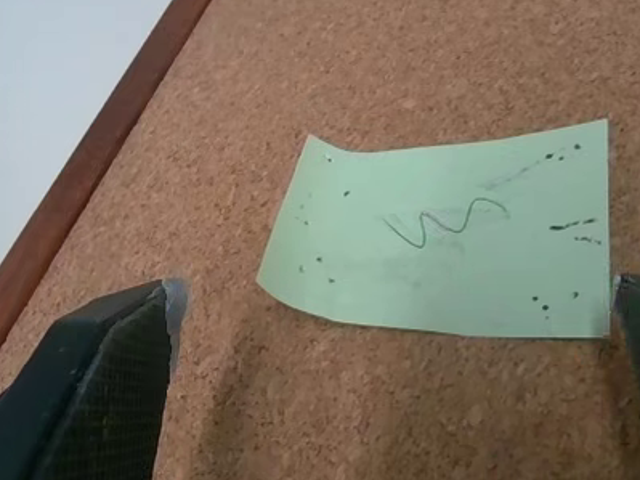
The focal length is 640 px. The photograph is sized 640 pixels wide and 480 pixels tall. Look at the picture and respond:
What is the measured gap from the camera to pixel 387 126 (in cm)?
16.9

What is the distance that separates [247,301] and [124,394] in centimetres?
7.4

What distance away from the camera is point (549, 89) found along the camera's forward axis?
0.155 meters

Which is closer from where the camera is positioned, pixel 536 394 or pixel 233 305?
pixel 536 394

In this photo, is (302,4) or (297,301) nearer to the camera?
(297,301)

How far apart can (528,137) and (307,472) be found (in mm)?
90

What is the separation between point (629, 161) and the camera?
13.5 centimetres

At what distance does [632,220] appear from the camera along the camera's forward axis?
0.127m

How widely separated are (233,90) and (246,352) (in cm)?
9.4

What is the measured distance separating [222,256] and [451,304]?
2.50 inches

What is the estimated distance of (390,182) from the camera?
0.157m

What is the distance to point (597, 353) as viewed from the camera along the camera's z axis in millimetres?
116

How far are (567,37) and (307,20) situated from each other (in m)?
0.086

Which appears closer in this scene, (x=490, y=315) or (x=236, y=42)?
(x=490, y=315)

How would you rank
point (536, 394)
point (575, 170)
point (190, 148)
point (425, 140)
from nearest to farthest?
1. point (536, 394)
2. point (575, 170)
3. point (425, 140)
4. point (190, 148)

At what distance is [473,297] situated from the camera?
13.1 cm

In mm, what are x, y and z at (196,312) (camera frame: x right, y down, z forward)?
(-31, 18, 159)

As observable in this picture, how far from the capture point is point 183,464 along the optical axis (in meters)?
0.137

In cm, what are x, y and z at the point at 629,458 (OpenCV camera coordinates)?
(5.3, 3.7, 10.5)

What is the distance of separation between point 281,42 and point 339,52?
0.025 meters

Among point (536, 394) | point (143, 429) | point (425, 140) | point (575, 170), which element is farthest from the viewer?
point (425, 140)

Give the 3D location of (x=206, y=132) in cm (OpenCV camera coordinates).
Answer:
(-3.5, -3.3, 19.7)

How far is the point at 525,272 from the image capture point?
0.130 m
